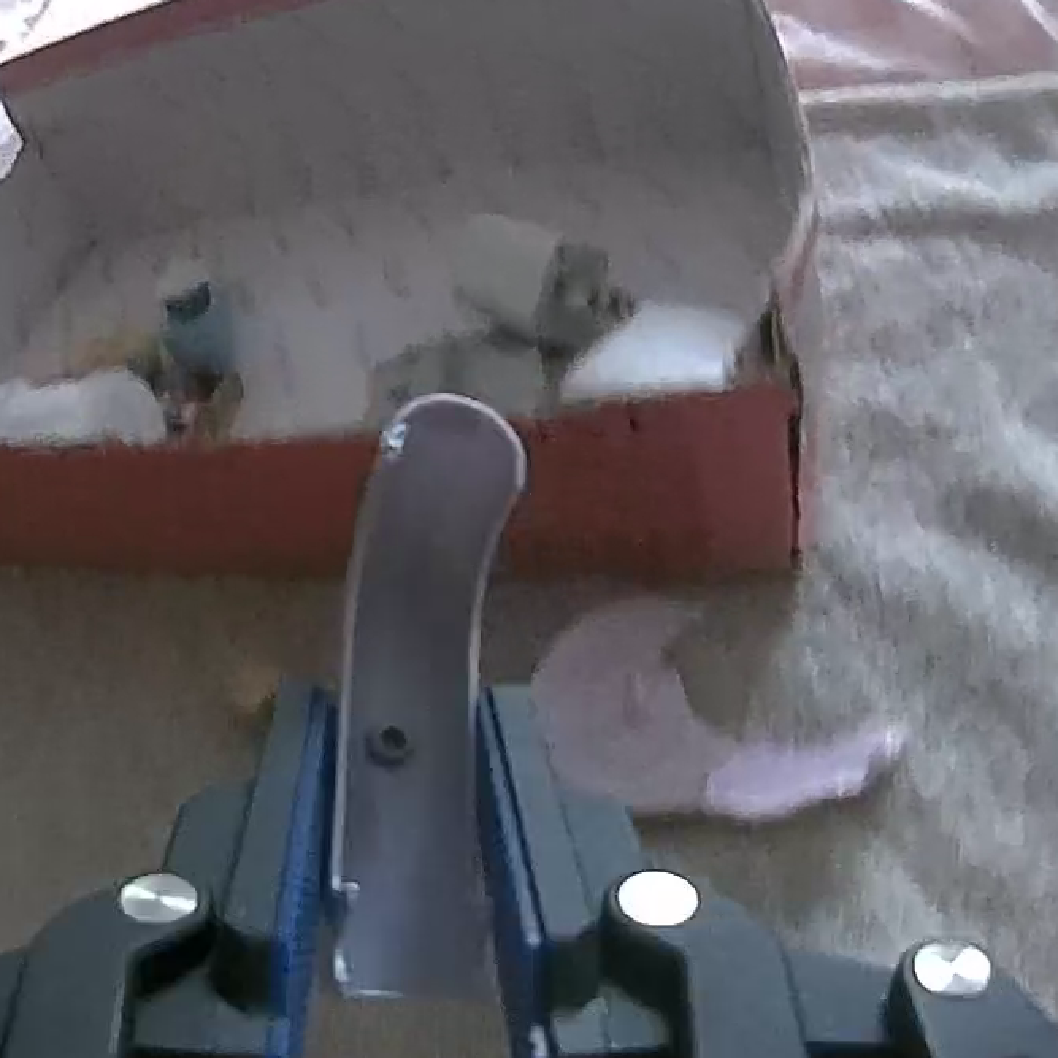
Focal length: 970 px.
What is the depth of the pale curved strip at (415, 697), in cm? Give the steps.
Real span ≈ 1.6 cm
Opposite edges: (338, 692), (478, 701)
Span in the image = √((478 − 338)² + (701 − 692)²) = 140 px
Distance from the camera = focal length × real span ÷ span in the image = 970 × 1.6 ÷ 140 = 11.1 cm
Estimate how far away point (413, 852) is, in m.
0.103
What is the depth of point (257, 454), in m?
0.190
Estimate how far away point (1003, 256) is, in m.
0.216
